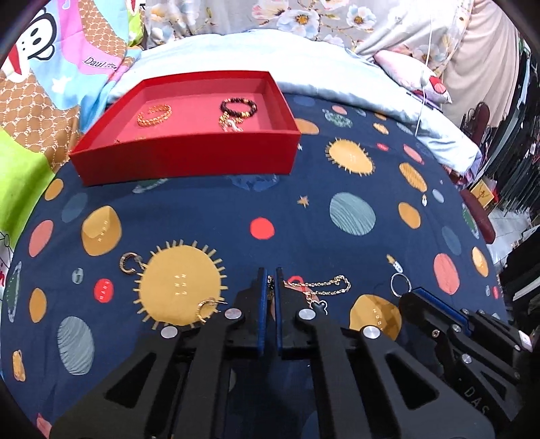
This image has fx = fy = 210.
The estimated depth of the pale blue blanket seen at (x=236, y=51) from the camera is 0.507 meters.
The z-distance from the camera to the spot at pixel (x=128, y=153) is 0.151 meters.
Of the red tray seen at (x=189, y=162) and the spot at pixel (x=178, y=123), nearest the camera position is the red tray seen at (x=189, y=162).
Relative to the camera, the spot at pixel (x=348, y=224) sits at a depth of 0.180 meters.
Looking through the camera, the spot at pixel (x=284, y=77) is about 0.338 meters away.
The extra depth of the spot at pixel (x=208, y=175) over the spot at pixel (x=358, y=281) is 0.043 meters.
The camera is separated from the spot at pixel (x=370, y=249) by 0.166 meters.
